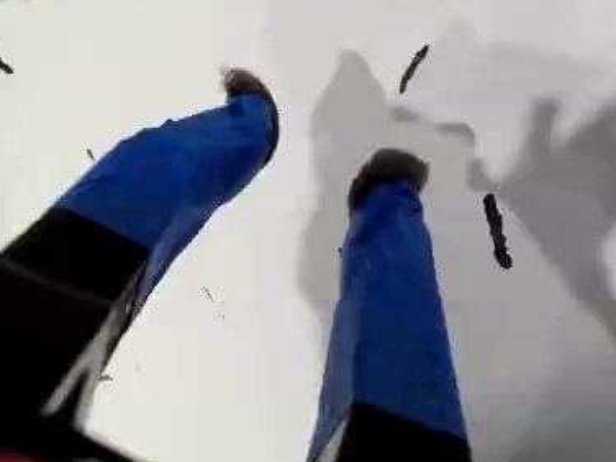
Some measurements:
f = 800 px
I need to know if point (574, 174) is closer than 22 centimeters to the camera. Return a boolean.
True
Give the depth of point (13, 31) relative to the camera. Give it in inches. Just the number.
10.2
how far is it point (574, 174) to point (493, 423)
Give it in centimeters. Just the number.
6.5
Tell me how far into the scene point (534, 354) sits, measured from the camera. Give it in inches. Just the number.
7.4
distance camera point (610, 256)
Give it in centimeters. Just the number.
17.6
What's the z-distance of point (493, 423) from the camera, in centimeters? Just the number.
19.6
